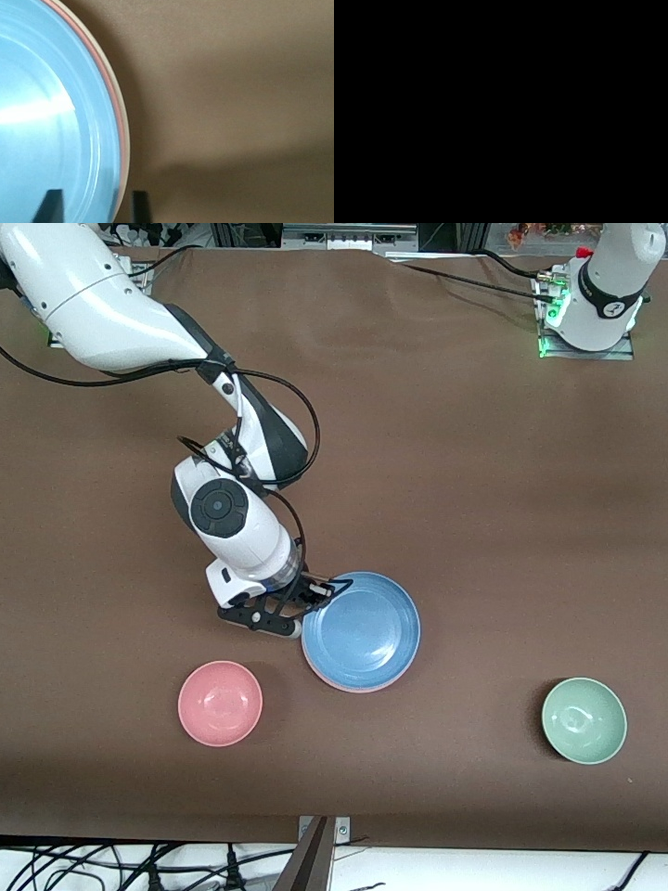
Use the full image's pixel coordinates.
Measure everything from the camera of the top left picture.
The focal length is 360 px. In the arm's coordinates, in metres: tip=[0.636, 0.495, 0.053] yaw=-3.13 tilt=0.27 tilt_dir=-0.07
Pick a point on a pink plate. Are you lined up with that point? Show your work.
Pink plate: pixel (122, 136)
Where the gripper would land: (113, 192)
Gap right in the image ~ 0.004 m
Gap up in the image ~ 0.029 m
Image right, in the arm's axes = (cos(yaw), sin(yaw)) = (cos(-3.13), sin(-3.13)) = (-1.000, -0.012)
Image up, in the arm's axes = (-sin(yaw), cos(yaw)) = (0.012, -1.000)
Move = gap right * image right + gap up * image up = 0.004 * (-1.000, -0.012) + 0.029 * (0.012, -1.000) = (-0.004, -0.029) m
Goal = tip + move = (0.636, 0.495) + (-0.004, -0.029) = (0.632, 0.466) m
Length of the move = sqrt((-0.004)**2 + (-0.029)**2) = 0.029 m
Lined up (within 0.02 m)? 0.029 >= 0.02, so no
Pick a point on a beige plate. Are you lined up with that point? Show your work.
Beige plate: pixel (113, 81)
Where the gripper would land: (113, 192)
Gap right in the image ~ 0.000 m
Gap up in the image ~ 0.058 m
Image right, in the arm's axes = (cos(yaw), sin(yaw)) = (cos(-3.13), sin(-3.13)) = (-1.000, -0.012)
Image up, in the arm's axes = (-sin(yaw), cos(yaw)) = (0.012, -1.000)
Move = gap right * image right + gap up * image up = 0.000 * (-1.000, -0.012) + 0.058 * (0.012, -1.000) = (0.001, -0.058) m
Goal = tip + move = (0.636, 0.495) + (0.001, -0.058) = (0.637, 0.437) m
Length of the move = sqrt(0.001**2 + (-0.058)**2) = 0.058 m
Lined up (within 0.02 m)? 0.058 >= 0.02, so no
